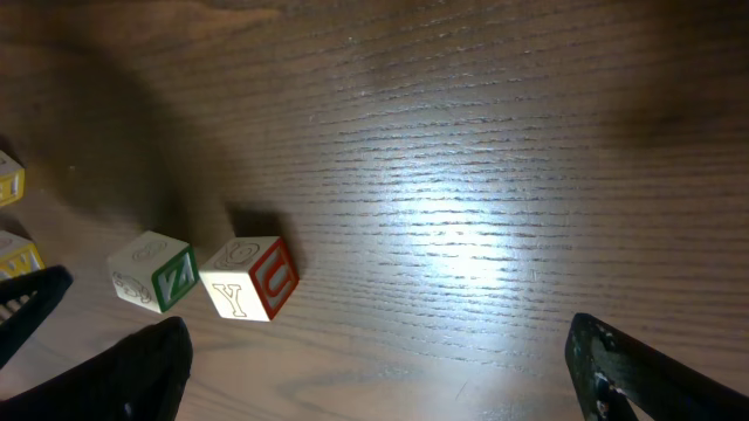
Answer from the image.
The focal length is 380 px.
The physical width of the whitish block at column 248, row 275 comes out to 4.0 cm.
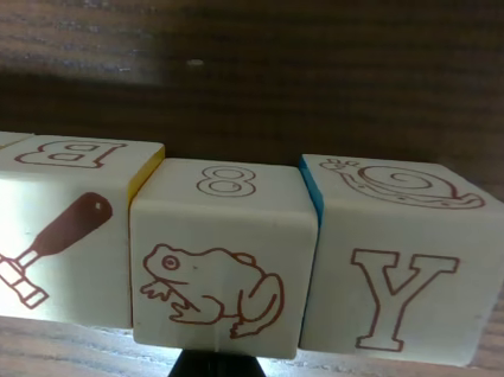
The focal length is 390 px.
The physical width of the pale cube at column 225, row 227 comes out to 2.9 cm.
